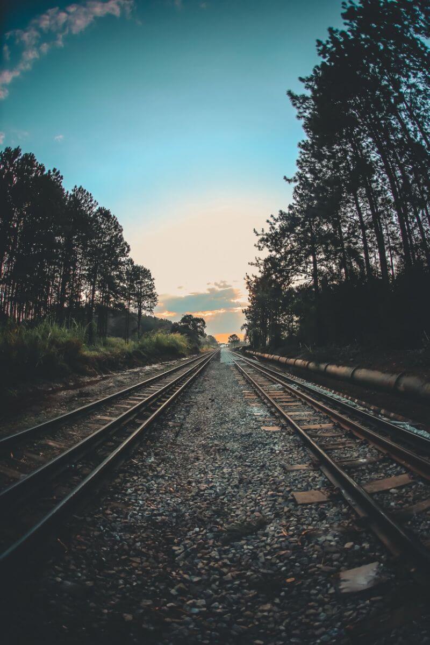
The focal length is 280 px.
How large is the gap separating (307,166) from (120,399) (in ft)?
56.8

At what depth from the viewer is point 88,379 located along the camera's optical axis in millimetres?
11141

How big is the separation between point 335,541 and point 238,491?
4.15 ft

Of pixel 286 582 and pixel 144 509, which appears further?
pixel 144 509

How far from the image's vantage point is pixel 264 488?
11.5 feet

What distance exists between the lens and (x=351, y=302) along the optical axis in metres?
15.1

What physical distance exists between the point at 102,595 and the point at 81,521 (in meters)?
0.91

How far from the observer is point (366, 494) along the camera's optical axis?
289cm

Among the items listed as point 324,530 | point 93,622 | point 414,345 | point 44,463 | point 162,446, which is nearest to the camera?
point 93,622

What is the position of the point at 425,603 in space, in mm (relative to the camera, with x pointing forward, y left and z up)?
(1781, -1362, -1814)

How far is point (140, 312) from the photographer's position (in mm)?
48562

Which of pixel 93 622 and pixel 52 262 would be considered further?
pixel 52 262

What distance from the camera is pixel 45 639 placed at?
1.60m

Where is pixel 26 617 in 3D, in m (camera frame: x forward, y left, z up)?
(1.71, 1.17, -1.82)

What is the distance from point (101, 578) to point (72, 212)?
26.4 meters

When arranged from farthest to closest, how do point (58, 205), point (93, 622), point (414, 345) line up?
point (58, 205)
point (414, 345)
point (93, 622)

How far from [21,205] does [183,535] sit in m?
22.1

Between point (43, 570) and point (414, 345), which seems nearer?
point (43, 570)

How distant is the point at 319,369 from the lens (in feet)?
42.8

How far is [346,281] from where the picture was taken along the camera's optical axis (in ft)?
52.2

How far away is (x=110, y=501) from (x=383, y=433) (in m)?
4.81

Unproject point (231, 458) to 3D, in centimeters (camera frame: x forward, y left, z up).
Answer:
(446, -26, -219)

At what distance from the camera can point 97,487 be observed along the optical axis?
3.39m
